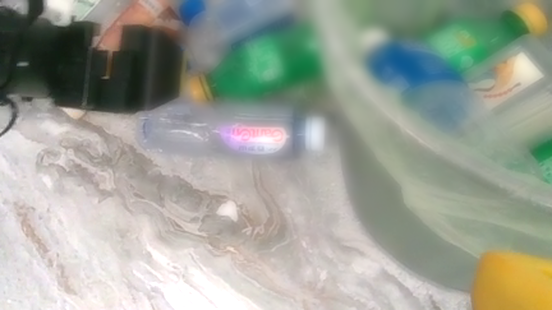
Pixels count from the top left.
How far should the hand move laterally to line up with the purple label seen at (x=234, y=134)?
right 0.4 in
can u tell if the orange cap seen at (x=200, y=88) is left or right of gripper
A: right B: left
B
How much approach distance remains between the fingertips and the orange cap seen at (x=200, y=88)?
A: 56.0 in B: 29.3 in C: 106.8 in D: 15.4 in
D
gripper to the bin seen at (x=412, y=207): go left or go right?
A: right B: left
A
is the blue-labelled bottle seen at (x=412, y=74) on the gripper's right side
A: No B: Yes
B
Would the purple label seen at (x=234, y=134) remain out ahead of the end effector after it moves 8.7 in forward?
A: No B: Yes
B
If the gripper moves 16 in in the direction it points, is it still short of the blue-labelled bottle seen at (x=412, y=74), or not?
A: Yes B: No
B
